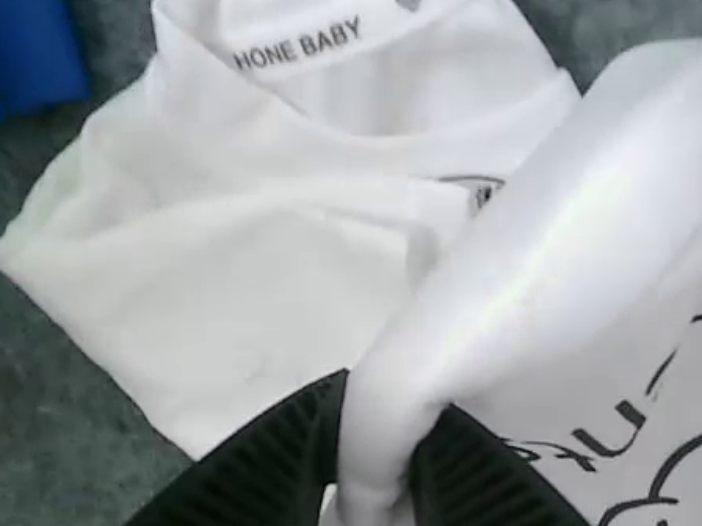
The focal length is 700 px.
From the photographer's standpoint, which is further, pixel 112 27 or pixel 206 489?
pixel 112 27

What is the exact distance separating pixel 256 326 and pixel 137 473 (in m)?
0.071

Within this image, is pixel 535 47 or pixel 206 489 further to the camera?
pixel 535 47

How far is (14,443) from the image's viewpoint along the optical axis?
0.198m

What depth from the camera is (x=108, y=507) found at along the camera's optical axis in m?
0.203

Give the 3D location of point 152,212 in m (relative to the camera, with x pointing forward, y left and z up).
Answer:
(0.153, 0.041, 0.011)

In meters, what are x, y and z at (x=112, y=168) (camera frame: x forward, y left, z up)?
(0.152, 0.049, 0.019)

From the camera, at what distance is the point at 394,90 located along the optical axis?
140mm

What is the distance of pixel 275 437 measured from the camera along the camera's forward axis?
0.110m

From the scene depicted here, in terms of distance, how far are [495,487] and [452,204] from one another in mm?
64

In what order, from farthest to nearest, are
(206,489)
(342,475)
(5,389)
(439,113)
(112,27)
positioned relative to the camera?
(5,389) > (112,27) > (439,113) > (342,475) > (206,489)

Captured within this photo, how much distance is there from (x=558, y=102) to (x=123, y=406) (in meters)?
0.134

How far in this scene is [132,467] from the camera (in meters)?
0.199

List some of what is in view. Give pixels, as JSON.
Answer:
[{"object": "white shirt", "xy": [596, 213]}]

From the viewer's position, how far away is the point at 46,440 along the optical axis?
0.197 metres

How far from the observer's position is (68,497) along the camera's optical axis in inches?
7.97

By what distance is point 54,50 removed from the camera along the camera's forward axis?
156mm

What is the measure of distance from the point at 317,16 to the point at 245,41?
0.015 metres
